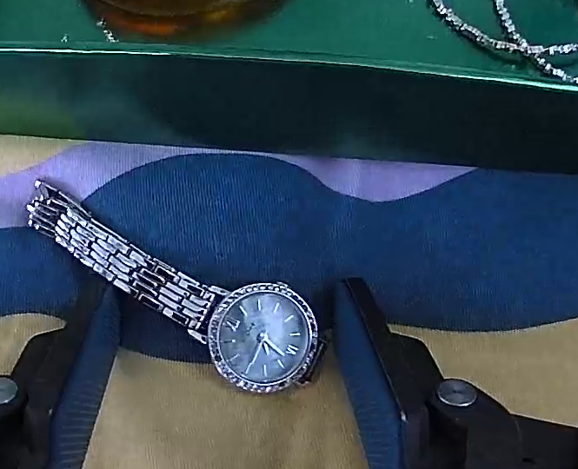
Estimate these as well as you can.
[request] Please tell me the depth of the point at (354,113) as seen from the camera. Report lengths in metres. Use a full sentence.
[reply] The range from the camera to the point at (354,113) is 0.107 m.
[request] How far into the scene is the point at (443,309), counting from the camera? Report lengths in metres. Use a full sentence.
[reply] The estimated depth of the point at (443,309) from the camera is 0.113 m.
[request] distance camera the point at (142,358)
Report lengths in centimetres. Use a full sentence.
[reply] The camera sees the point at (142,358) at a depth of 10.3 cm.
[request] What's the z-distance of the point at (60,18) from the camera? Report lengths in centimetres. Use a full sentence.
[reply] The point at (60,18) is at a depth of 13.4 cm.
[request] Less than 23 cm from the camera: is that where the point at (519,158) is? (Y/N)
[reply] Y
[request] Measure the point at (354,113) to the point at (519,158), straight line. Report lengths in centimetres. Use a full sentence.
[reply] The real-world distance between the point at (354,113) and the point at (519,158) is approximately 4.5 cm.
